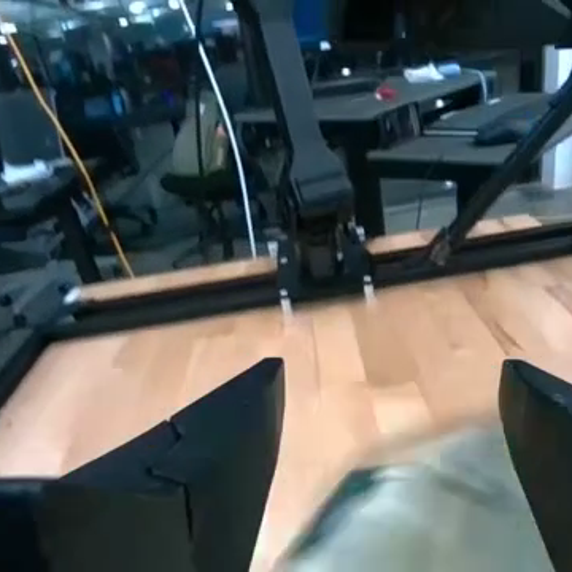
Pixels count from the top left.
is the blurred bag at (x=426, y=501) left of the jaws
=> No
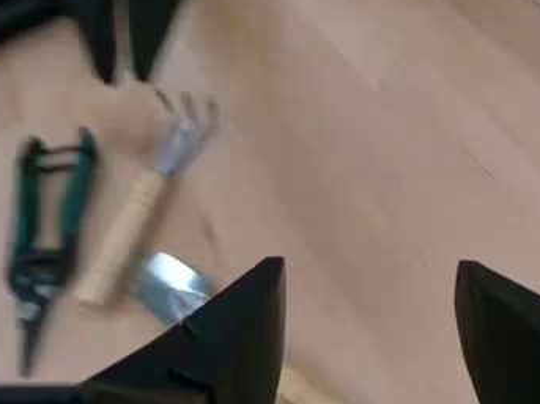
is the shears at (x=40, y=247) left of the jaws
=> Yes
